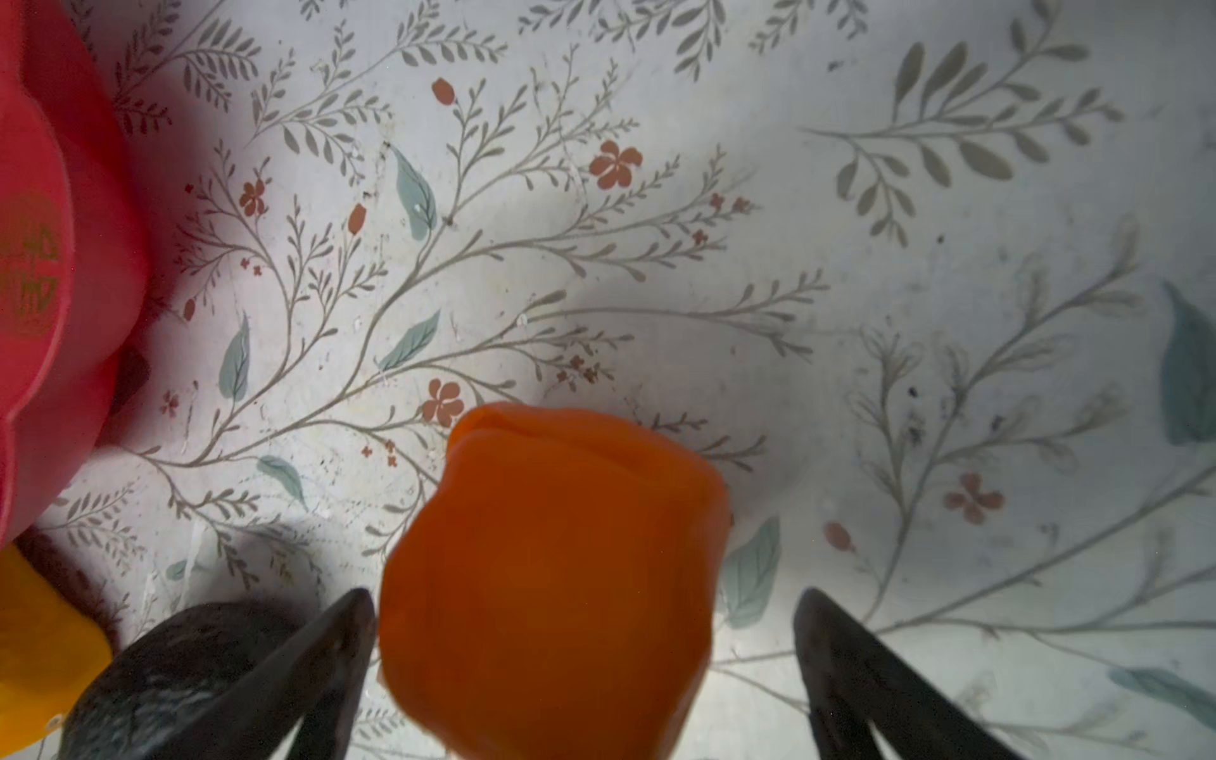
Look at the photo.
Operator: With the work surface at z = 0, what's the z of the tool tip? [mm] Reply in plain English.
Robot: The tool tip's height over the work surface is 38mm.
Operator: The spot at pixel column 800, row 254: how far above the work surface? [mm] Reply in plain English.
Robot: The spot at pixel column 800, row 254 is 0mm above the work surface.
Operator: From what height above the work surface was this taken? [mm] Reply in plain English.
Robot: The lens's height over the work surface is 128mm.
